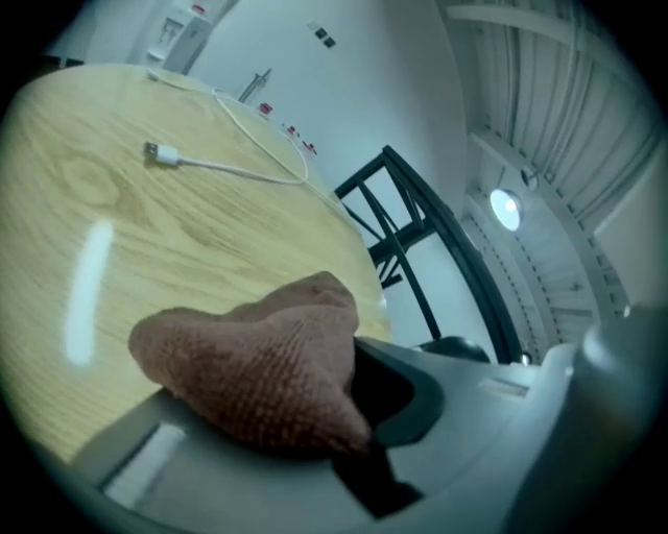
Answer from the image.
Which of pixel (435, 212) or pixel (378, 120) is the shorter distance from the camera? pixel (435, 212)
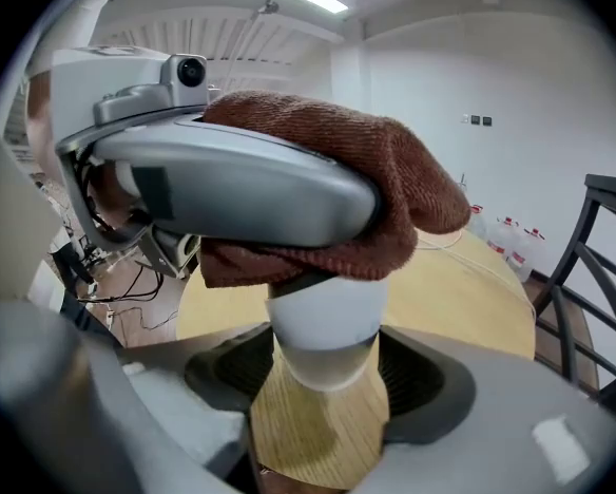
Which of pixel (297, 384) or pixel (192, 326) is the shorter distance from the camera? pixel (297, 384)
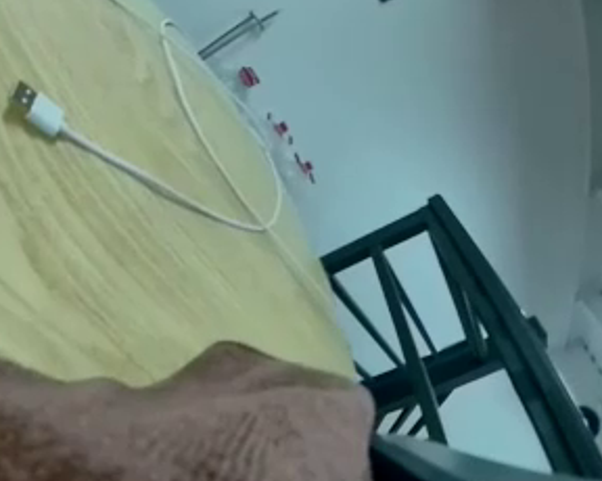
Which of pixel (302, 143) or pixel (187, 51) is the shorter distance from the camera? pixel (187, 51)
